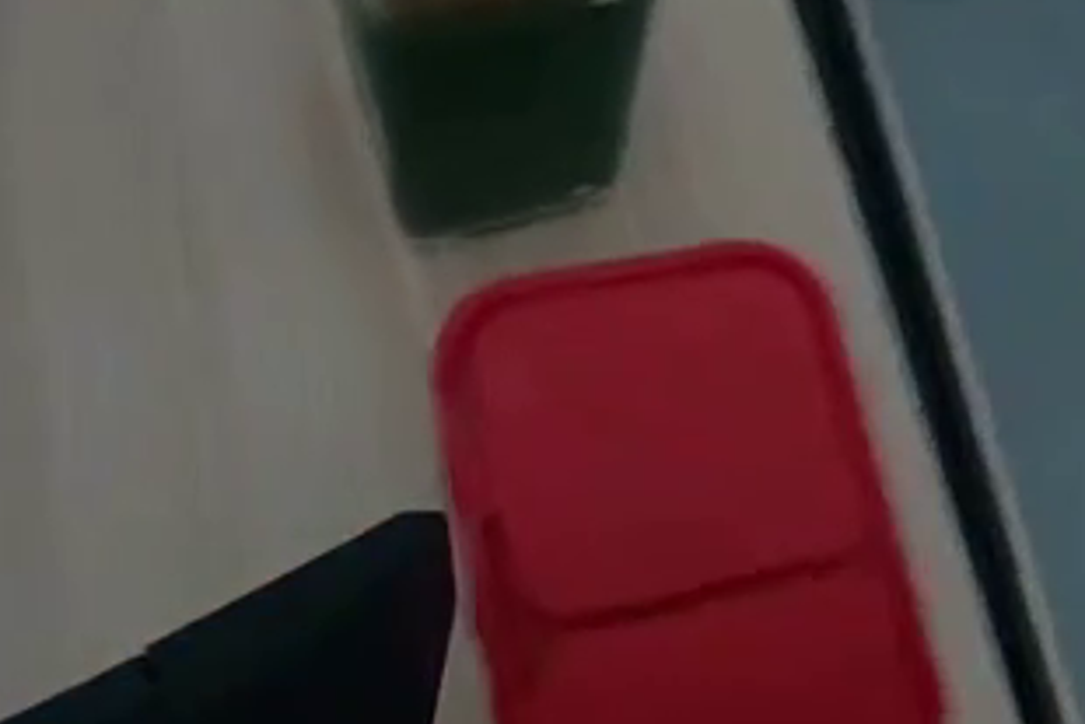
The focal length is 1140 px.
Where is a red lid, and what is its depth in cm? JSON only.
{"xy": [694, 610], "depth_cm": 12.3}
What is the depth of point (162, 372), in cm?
20.4
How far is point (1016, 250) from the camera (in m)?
1.309
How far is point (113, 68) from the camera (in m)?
0.219
